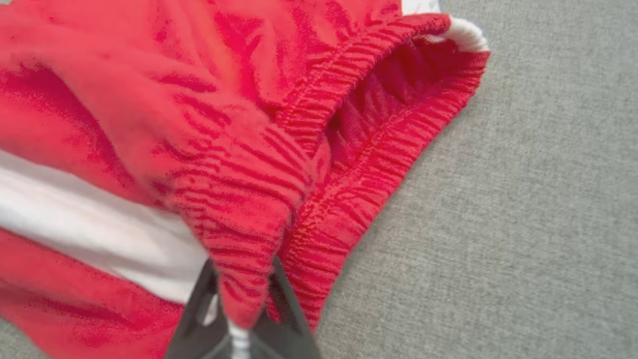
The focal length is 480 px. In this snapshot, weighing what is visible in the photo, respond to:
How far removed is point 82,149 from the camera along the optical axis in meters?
0.111

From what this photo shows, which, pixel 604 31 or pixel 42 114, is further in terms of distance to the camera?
pixel 604 31

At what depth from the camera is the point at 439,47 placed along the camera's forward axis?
177mm

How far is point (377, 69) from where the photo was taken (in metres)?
0.175

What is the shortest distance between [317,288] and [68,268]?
0.067 m

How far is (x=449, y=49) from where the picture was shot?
0.580 feet

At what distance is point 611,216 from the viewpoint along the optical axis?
0.517 feet

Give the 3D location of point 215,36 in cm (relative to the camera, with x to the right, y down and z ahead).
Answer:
(-4.2, -5.8, 19.3)

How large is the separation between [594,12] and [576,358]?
0.166m

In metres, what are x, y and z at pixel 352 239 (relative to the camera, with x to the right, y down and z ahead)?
(0.009, 0.017, 0.140)

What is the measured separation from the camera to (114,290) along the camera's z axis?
0.111 meters

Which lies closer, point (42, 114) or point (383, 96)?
point (42, 114)

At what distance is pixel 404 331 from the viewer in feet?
0.431

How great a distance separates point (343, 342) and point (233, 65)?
4.24 inches

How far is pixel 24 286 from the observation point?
11.5 centimetres

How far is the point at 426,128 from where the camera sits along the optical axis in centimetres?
17.3

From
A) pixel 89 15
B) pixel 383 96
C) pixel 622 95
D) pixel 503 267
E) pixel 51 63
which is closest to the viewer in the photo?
pixel 51 63

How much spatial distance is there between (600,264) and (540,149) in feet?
0.144

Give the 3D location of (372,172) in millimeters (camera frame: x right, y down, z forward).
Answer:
(16, -2, 158)

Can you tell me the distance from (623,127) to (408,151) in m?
0.076

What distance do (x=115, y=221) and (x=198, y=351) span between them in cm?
5.4

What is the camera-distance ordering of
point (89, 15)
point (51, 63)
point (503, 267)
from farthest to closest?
point (89, 15) → point (503, 267) → point (51, 63)
